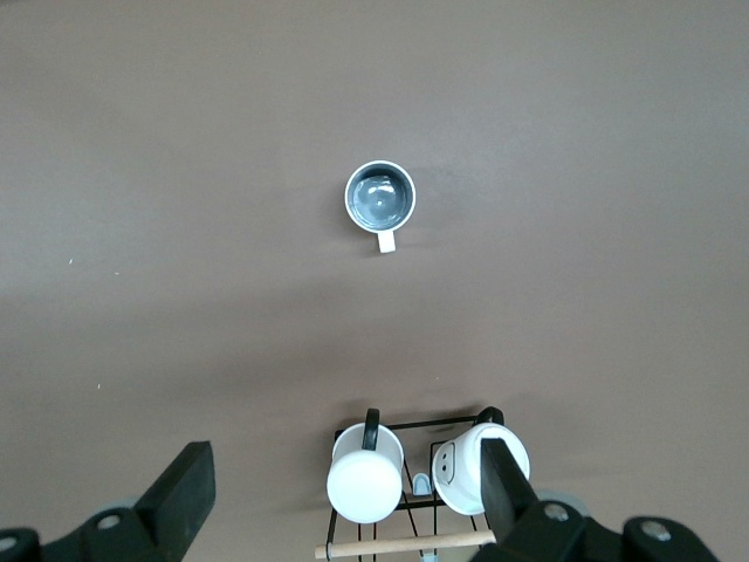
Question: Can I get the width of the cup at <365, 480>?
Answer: 8.4 cm

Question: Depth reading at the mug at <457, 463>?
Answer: 54.4 cm

